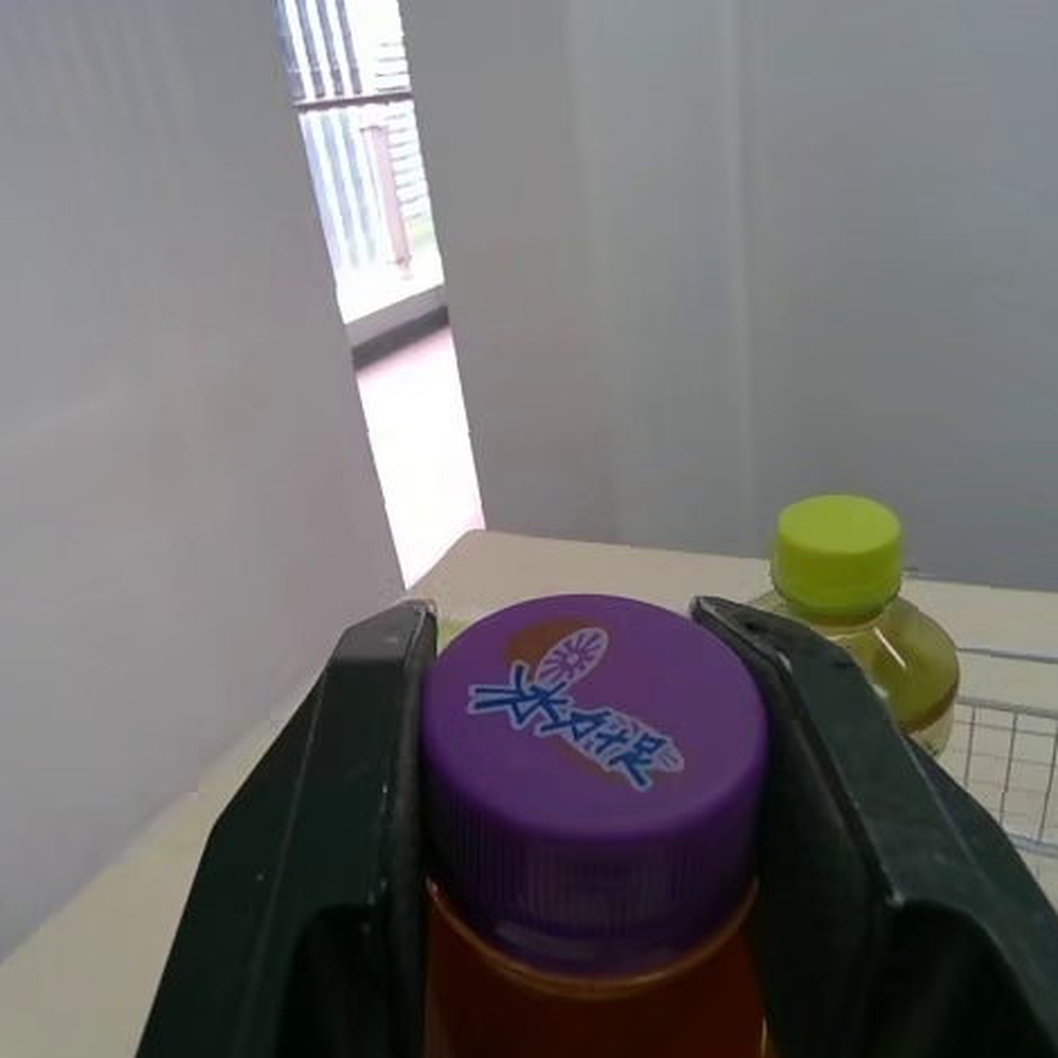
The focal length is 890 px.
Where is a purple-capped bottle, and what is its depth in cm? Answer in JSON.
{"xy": [593, 730], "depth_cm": 7.4}
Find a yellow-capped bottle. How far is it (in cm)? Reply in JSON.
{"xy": [838, 541], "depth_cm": 21.9}
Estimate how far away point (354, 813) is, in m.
0.06
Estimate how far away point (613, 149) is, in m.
0.86
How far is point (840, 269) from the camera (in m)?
0.83
